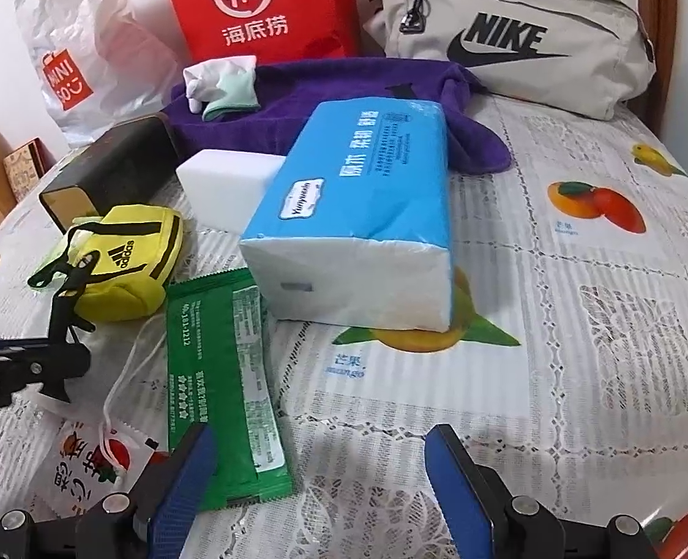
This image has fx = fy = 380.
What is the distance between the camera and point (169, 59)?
Somewhere near 18.1 in.
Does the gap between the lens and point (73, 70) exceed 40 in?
No.
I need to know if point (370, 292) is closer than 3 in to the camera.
No.
